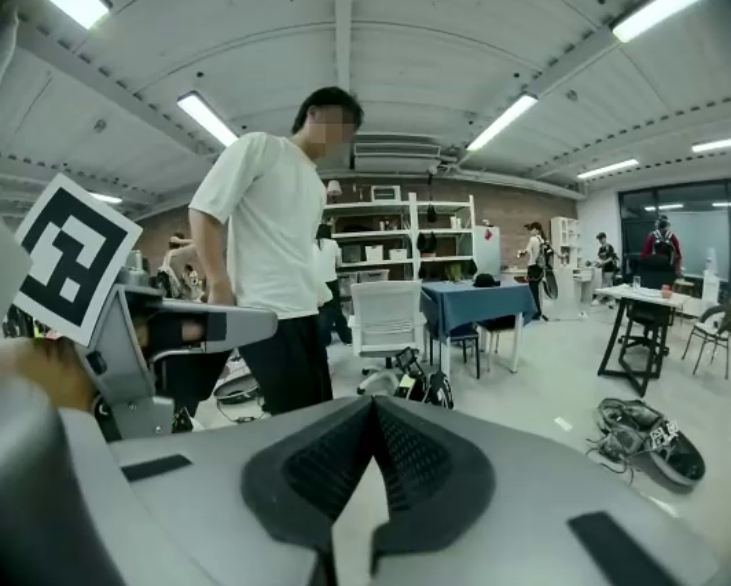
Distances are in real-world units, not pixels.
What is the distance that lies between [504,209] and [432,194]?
1.521 m

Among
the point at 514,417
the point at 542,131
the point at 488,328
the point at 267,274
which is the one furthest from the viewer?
the point at 542,131

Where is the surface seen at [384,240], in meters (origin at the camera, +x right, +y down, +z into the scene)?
(0.300, -0.874, 3.336)

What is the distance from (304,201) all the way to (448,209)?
2994 millimetres

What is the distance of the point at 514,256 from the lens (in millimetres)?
3400

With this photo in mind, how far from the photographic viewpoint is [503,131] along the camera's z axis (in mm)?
2103

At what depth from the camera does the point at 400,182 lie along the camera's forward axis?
3.275 meters

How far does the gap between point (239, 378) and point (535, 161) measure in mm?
5396

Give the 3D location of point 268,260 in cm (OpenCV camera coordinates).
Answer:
(-29.1, -9.7, 59.0)

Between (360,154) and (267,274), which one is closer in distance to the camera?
(267,274)

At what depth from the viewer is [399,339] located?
4.536ft

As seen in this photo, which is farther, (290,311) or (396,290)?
(396,290)

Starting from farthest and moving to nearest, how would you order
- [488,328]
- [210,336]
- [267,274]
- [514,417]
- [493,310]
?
[488,328] > [493,310] > [514,417] > [267,274] > [210,336]

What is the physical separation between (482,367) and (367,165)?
123.18 inches

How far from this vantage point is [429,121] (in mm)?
2161

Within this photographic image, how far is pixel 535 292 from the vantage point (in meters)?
2.621

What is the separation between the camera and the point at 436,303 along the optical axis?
4.416 feet

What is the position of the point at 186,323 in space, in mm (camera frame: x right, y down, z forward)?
(-112, 19, 106)

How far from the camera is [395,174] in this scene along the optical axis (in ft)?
10.461

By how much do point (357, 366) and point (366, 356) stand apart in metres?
0.634

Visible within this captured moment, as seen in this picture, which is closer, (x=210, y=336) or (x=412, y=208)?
(x=210, y=336)

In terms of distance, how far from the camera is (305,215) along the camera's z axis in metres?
0.679

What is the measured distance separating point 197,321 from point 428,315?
4.907 ft
